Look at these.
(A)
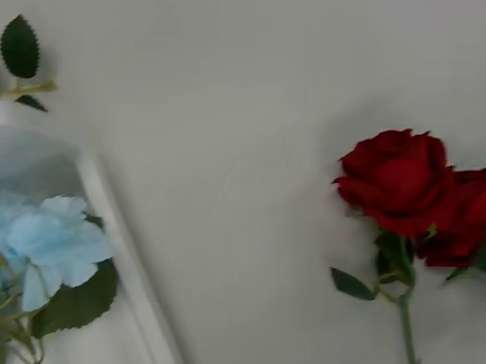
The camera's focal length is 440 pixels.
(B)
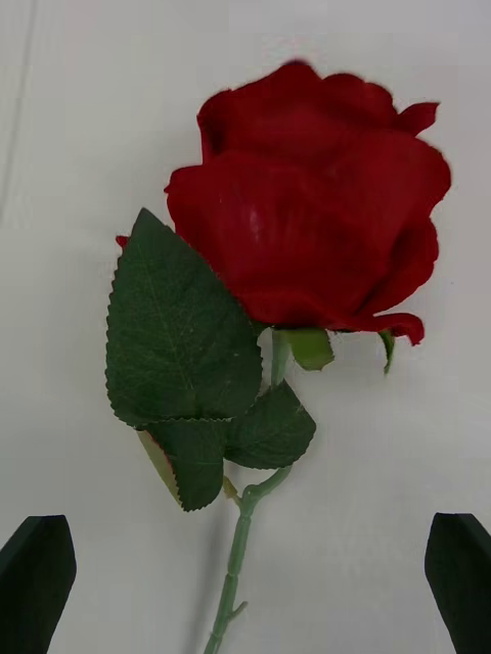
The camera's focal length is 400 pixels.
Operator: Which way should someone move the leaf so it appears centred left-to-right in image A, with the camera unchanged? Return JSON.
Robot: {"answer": "right"}
